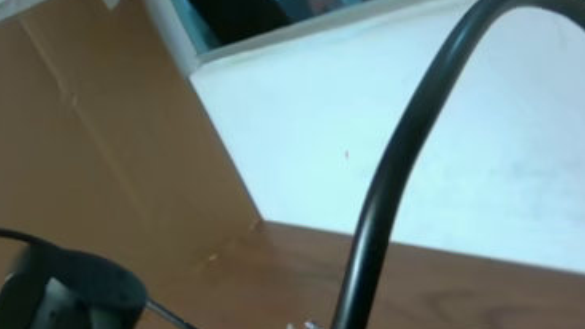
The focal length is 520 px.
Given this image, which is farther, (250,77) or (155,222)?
(155,222)

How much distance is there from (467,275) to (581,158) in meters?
0.24

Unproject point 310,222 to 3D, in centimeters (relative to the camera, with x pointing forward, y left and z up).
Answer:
(102.0, -3.6, -11.6)

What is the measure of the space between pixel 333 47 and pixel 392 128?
0.458ft

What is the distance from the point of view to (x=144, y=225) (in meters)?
0.99

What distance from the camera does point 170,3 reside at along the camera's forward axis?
99.8 centimetres

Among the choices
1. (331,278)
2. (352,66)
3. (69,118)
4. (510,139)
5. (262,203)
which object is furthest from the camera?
(262,203)

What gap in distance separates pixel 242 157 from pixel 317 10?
359mm

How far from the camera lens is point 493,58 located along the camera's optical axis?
57.1 centimetres

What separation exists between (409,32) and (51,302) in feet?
1.70

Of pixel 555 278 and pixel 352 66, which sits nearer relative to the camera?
pixel 555 278

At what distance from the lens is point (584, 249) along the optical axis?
605 millimetres

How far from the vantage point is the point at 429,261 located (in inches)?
30.87

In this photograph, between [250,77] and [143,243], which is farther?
[143,243]

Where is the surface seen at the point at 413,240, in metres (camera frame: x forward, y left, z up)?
(0.820, -0.191, -0.121)

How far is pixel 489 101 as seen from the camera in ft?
1.97

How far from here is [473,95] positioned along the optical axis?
1.999 ft

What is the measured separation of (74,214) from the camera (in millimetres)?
906

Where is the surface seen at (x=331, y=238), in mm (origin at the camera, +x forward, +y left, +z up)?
(959, -72, -139)

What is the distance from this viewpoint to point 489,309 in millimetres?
646

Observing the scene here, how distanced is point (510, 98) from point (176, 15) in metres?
0.66

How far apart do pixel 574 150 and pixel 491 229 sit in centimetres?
17.4

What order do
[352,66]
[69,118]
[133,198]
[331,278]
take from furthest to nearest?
[133,198]
[69,118]
[331,278]
[352,66]
